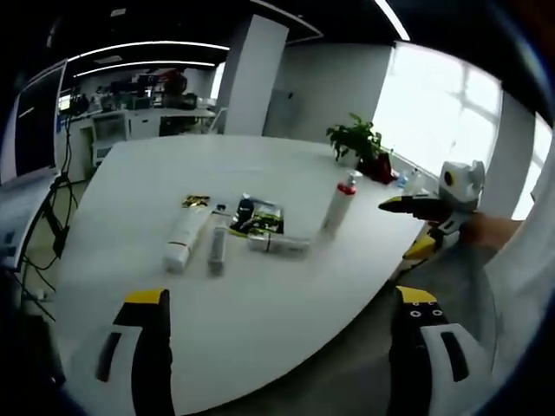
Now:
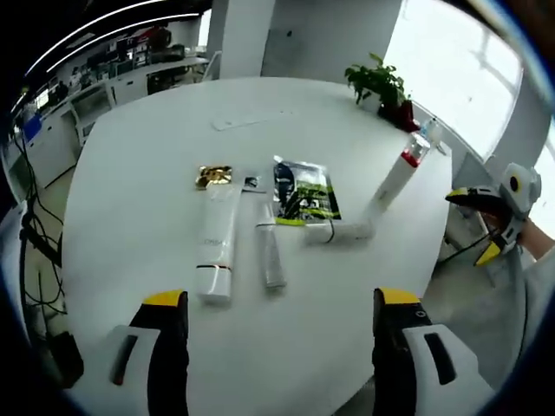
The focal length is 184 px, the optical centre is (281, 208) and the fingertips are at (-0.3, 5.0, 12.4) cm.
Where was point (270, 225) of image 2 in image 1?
[223, 229]
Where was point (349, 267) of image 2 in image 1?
[281, 269]
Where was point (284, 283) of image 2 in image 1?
[221, 262]
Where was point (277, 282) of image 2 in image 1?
[217, 259]
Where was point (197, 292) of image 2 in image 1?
[163, 255]
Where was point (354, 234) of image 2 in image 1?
[289, 245]
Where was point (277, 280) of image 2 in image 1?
[217, 258]
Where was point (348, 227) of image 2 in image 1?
[283, 238]
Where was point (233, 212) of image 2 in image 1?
[202, 221]
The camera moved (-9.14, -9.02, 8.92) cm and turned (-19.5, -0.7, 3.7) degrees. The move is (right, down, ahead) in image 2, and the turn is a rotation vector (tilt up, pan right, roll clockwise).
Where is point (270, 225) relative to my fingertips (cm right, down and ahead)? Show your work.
Match in image 1: (223, 229)
Lens distortion: small
Corrected for the turn = (223, 229) rotated by (19.5, 0.7, -3.7) degrees = (224, 169)
Shift in y = 169 − 225 = -56 px
Pixels from centre = 169 − 208 = -39 px
Depth = (focal length × move down − pixels from centre × move ahead) ÷ shift = (184 × (-9.02) − (-39) × 8.92) ÷ (-56) = (-1659.68 − (-347.88)) ÷ (-56) = -1311.8 ÷ (-56) = 23.4 cm
Right of the camera = (x − centre x) × depth ÷ focal length = (270 − 281) × 23.4 ÷ 184 = -1.4 cm
Down from the camera = (y − centre y) × depth ÷ focal length = (225 − 208) × 23.4 ÷ 184 = 2.2 cm
From the fingertips = (right, down, depth) − fingertips = (-1.4, 2.2, 23.4) − (-0.3, 5.0, 12.4) = (-1.1, -2.8, 11.0) cm
Between the fingers? no
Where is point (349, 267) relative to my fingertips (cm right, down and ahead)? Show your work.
Match in image 1: (281, 269)
Lens distortion: too large to triangulate
Depth ≈ 25.2 cm
Right of the camera ≈ 10.1 cm
Down from the camera ≈ 8.8 cm
From the fingertips = (right, down, depth) − fingertips = (10.1, 8.8, 25.2) − (-0.3, 5.0, 12.4) = (10.4, 3.8, 12.8) cm
Between the fingers? no
